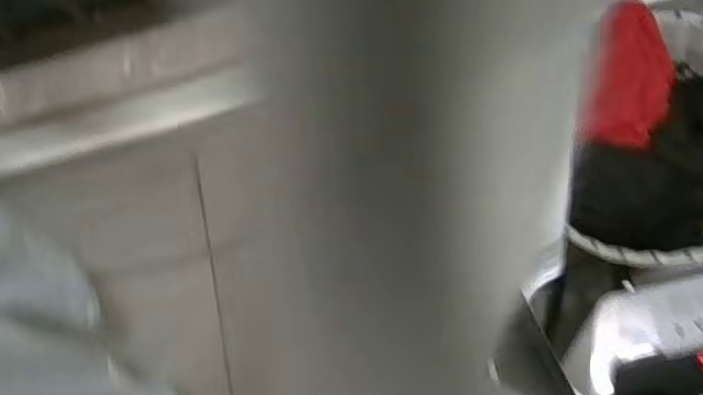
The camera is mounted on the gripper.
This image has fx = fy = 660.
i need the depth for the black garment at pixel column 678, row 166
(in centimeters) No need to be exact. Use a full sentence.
In camera coordinates, the black garment at pixel column 678, row 166 has a depth of 88 cm.

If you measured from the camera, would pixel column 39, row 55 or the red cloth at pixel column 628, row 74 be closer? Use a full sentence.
From the camera's viewpoint, the closer of pixel column 39, row 55 and the red cloth at pixel column 628, row 74 is the red cloth at pixel column 628, row 74.

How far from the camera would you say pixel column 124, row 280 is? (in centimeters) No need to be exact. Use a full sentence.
The z-distance from the camera to pixel column 124, row 280 is 134 cm.

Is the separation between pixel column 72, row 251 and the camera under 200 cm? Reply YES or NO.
YES.

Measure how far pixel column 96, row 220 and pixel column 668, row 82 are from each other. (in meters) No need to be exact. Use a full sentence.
The real-world distance between pixel column 96, row 220 and pixel column 668, row 82 is approximately 1.10 m.

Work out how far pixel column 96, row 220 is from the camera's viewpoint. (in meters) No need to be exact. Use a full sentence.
Pixel column 96, row 220 appears at a camera distance of 1.39 m.

